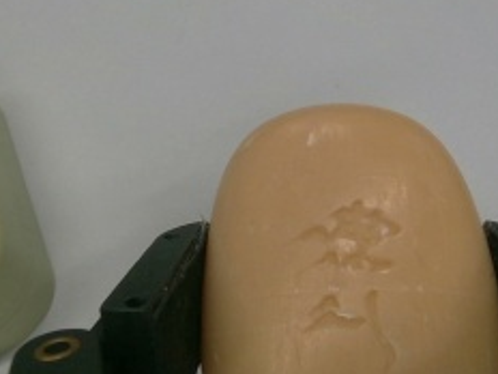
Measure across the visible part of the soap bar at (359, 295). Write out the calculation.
Actual span ≈ 4.9 cm
Opposite edges: (204, 295), (496, 295)
Span in the image = 496 − 204 = 292 px
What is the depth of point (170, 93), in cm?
20.6
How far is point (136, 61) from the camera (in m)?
0.216
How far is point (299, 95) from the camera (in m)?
0.206
